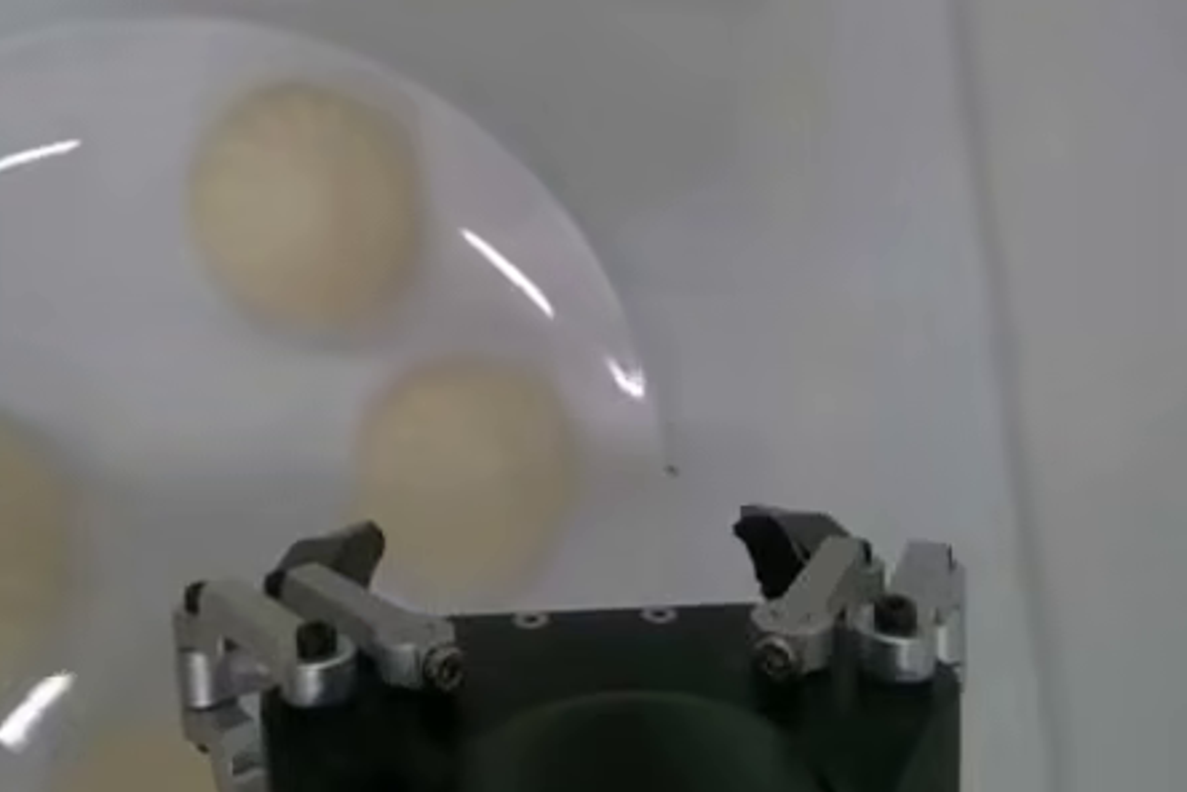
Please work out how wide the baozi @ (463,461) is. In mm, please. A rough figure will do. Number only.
85
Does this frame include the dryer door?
no
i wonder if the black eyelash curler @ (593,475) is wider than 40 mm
not in view
